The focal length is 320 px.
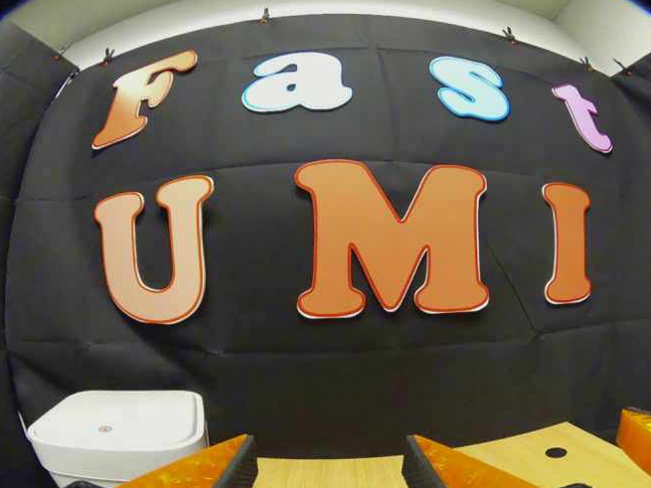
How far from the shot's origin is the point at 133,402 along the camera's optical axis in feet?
1.125

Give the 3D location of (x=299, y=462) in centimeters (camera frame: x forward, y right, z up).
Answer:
(57.2, -6.3, -57.0)

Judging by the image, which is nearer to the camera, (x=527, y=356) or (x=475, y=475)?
(x=475, y=475)

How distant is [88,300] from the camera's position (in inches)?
22.79

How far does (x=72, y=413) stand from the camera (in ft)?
0.842

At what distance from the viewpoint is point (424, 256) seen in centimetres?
57.4

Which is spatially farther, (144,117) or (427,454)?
(144,117)

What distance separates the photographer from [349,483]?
48.6cm

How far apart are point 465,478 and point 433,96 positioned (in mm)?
774

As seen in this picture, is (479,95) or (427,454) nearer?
(427,454)

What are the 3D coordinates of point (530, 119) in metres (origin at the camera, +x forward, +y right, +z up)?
(0.615, 0.495, 0.376)

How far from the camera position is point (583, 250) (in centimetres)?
56.2

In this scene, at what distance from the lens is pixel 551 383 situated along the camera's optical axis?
54.5cm

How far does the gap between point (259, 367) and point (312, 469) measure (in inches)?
12.51

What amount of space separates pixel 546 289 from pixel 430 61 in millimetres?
686

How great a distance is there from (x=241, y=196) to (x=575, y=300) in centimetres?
76.8

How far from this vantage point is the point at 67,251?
589mm

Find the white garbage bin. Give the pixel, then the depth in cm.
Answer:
(115, 436), 22.9 cm
